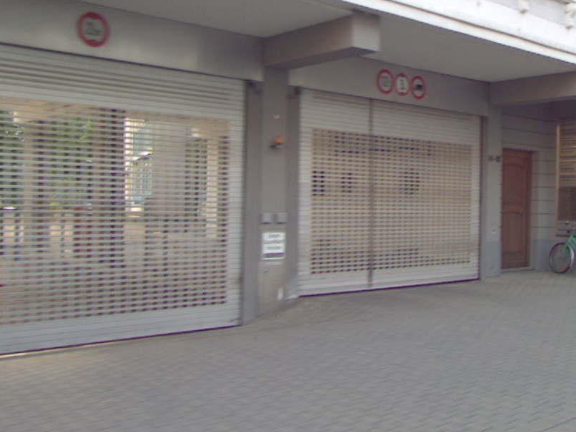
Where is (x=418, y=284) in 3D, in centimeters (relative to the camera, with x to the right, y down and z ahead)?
(227, 114, 1225)

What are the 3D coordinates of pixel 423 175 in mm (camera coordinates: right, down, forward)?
(2387, -679, 12391)

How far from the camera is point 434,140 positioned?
14.5 m

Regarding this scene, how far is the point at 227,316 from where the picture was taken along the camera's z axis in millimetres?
9867

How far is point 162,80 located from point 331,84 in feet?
9.49

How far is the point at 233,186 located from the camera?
9.85m

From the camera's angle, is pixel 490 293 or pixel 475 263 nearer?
pixel 490 293

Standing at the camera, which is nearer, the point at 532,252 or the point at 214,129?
the point at 214,129

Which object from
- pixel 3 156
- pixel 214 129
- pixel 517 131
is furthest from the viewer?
pixel 517 131

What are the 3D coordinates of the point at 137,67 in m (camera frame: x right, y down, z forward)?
(-1.89, -1.81, 8.93)

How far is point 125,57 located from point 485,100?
7383mm

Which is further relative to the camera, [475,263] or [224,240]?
[475,263]

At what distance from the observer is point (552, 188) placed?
1521 centimetres

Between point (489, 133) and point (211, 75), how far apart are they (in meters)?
6.25

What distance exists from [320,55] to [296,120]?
4.19 feet

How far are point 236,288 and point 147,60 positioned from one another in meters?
3.20

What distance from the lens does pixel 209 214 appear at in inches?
378

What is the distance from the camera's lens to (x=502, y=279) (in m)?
13.0

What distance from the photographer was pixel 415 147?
12.2 meters

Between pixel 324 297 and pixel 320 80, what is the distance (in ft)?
10.4

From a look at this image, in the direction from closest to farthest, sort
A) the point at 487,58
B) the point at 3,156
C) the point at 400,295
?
the point at 3,156
the point at 400,295
the point at 487,58

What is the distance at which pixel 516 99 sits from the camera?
43.7 feet

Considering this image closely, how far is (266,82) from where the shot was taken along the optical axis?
10097 millimetres
